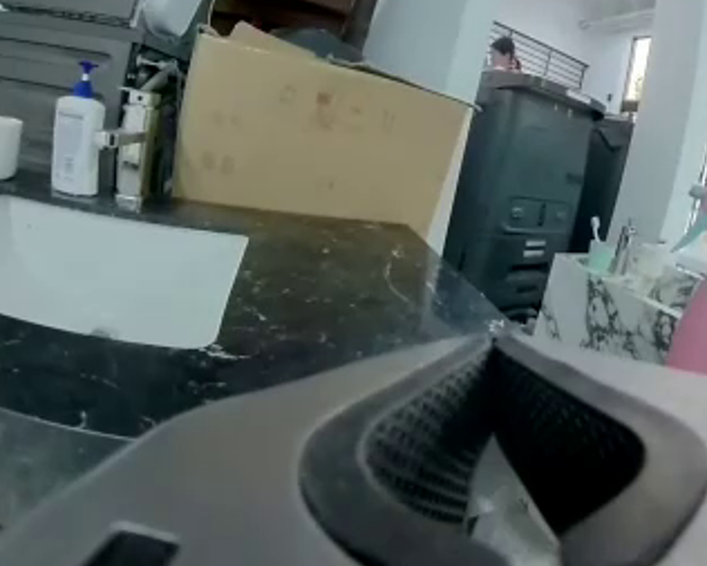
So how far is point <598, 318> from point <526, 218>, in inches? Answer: 20.9
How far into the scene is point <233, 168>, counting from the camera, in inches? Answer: 23.9
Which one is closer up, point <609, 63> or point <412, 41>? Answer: point <412, 41>
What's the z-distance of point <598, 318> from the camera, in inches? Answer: 26.1
